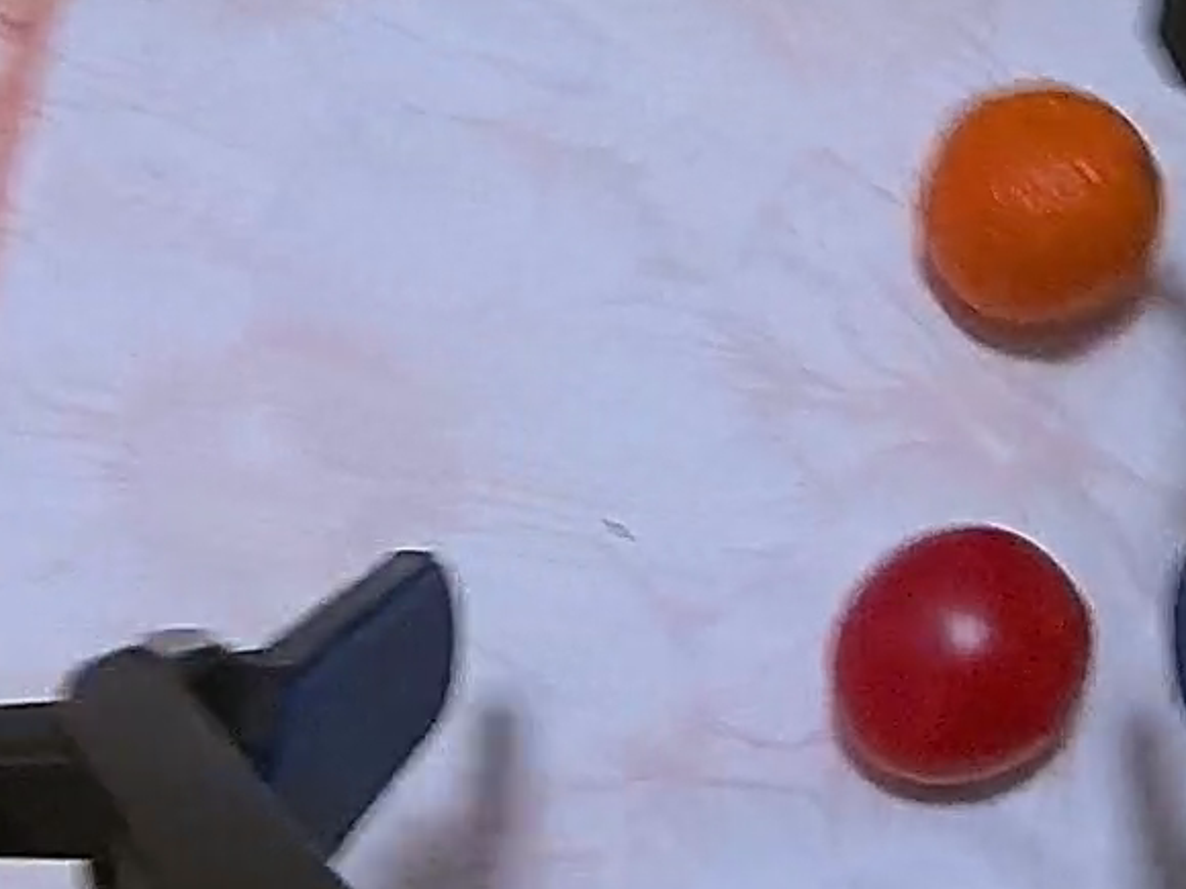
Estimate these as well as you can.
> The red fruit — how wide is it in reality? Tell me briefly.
33 mm, roughly.
